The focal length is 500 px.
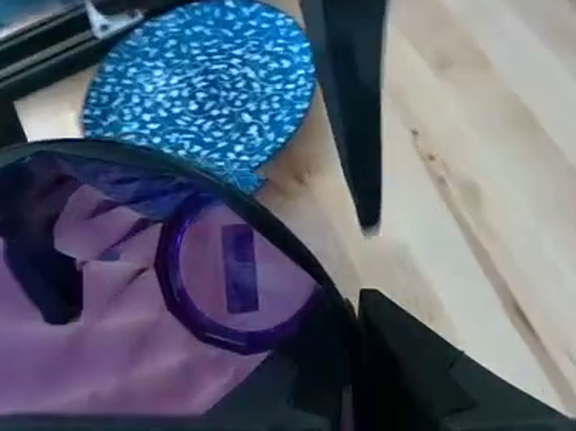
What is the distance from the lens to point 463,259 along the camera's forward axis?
13.50 inches

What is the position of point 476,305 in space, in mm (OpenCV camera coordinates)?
(126, 60, 327)

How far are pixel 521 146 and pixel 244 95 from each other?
231mm

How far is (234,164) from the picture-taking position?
16.04 inches

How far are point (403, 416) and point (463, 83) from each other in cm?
38.7

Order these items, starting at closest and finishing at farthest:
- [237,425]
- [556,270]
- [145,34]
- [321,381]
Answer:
[237,425] < [321,381] < [556,270] < [145,34]

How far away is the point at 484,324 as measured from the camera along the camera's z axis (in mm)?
321

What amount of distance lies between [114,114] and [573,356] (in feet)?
1.360

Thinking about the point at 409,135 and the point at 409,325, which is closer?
the point at 409,325

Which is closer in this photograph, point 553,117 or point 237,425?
point 237,425

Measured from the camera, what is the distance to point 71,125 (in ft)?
1.579

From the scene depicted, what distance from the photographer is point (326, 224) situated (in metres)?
0.378

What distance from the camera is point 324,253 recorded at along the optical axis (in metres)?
0.368

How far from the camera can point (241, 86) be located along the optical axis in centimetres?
44.5

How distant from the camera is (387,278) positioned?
0.349 m

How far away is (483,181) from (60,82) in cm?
41.7

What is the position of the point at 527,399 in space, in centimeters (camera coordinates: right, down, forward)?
(2.9, 2.2, 5.9)

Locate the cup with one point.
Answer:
(83,324)
